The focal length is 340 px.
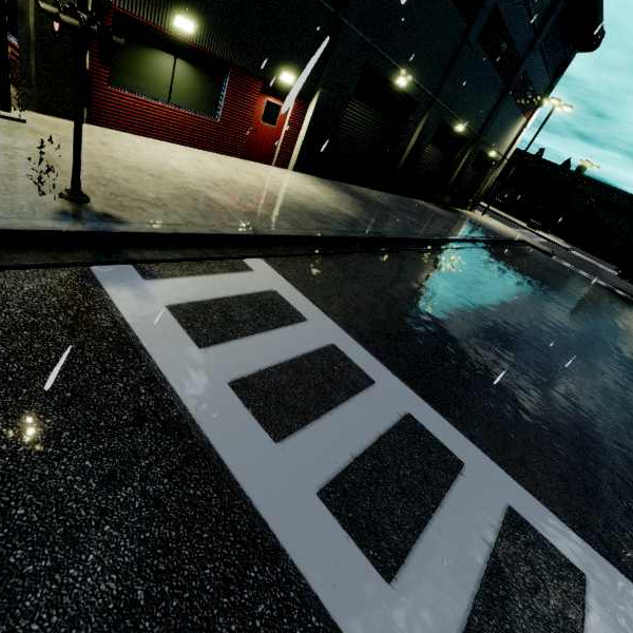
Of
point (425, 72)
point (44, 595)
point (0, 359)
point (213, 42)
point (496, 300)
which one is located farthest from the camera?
point (425, 72)

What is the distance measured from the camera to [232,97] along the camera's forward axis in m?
10.1

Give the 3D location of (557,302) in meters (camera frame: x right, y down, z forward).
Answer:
(9.96, -0.60, 14.02)

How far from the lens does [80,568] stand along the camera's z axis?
2007 mm

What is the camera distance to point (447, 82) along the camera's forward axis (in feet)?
54.7

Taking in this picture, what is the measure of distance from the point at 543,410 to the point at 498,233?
22.4 meters

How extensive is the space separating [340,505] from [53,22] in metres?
6.22

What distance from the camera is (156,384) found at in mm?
3229

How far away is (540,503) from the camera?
399 cm

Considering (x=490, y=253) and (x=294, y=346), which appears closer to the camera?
(x=294, y=346)

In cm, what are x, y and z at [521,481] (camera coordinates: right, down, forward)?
(251, 202, 417)

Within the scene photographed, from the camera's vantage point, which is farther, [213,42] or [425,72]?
[425,72]

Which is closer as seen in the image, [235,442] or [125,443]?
[125,443]

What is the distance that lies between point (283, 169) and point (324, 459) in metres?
11.9

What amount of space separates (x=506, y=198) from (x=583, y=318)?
53871 mm

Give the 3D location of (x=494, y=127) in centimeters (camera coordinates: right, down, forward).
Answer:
(1268, -1353, 2401)

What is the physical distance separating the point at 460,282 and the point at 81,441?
34.2ft

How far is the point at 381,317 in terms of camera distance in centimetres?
635

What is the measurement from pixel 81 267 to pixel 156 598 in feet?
12.1

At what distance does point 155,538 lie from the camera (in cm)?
226

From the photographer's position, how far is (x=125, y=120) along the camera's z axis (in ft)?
28.1

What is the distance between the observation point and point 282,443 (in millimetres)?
3252

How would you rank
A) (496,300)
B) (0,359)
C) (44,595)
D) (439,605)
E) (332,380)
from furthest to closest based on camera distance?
(496,300) → (332,380) → (0,359) → (439,605) → (44,595)
